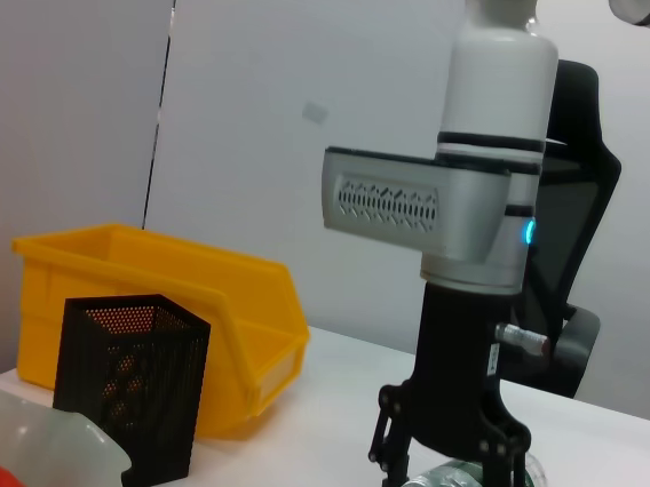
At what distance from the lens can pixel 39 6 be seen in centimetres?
61.9

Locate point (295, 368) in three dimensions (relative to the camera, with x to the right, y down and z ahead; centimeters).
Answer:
(-2.5, 11.0, 60.8)

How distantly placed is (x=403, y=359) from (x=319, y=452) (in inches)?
10.63

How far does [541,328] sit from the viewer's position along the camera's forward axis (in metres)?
1.69

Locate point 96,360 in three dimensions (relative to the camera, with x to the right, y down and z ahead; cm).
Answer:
(-13.8, 7.1, 42.1)

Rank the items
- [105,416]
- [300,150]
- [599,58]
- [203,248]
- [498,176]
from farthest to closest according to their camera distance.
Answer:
[599,58] → [300,150] → [203,248] → [105,416] → [498,176]

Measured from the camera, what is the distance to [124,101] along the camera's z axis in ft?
2.60

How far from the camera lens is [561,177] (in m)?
1.69

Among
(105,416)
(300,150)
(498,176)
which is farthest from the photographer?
(300,150)

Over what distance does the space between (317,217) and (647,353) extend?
178.6 centimetres

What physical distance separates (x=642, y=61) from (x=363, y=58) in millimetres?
1566

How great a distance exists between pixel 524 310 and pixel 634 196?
2.391 feet

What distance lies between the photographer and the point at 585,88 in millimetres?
1597

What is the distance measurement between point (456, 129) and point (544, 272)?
1.40 m

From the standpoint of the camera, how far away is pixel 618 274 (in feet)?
7.35

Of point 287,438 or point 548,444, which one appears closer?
point 287,438

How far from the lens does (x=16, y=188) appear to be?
25.18 inches

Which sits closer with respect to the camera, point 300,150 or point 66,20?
point 66,20

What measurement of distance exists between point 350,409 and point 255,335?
11.0cm

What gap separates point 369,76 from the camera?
0.83 meters

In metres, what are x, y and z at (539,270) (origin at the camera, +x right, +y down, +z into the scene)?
(0.516, 0.065, 1.696)

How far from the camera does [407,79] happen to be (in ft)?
2.70

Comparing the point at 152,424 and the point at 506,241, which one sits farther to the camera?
the point at 152,424
